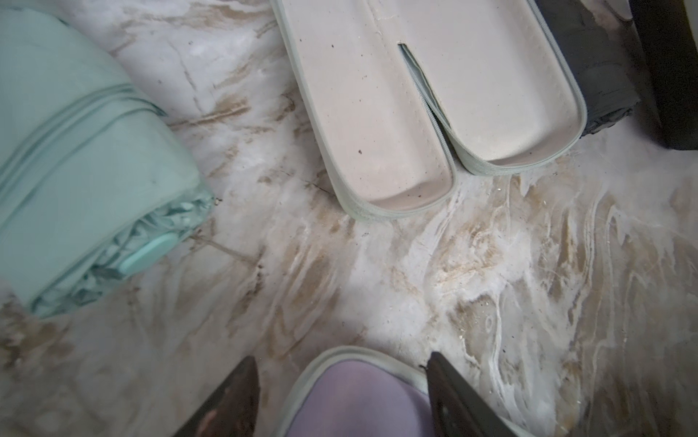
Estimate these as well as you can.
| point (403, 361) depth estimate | 12.9 centimetres |
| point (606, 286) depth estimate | 17.7 centimetres |
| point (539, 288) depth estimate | 16.1 centimetres |
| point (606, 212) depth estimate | 19.3 centimetres |
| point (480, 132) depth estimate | 16.3 centimetres |
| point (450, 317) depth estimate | 14.1 centimetres |
